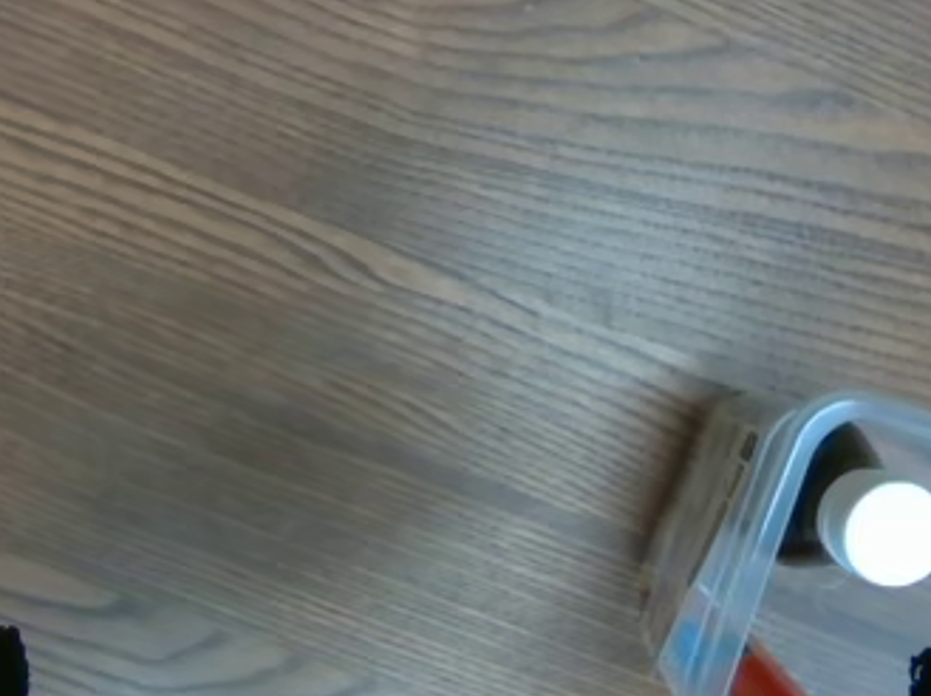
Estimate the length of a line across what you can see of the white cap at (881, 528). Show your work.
Real span: about 2.9 cm
Opposite edges: (858, 575), (905, 482)
Apparent span = sqrt((905 - 858)^2 + (575 - 482)^2) = 104 px
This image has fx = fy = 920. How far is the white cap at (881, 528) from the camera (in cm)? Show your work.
Depth = focal length * real span / apparent span = 920 * 2.9 / 104 = 25.7 cm
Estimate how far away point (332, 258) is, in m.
0.348
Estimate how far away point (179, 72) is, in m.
0.340
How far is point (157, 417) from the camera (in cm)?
34.8
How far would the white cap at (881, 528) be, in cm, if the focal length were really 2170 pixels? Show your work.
Depth = focal length * real span / apparent span = 2170 * 2.9 / 104 = 60.5 cm
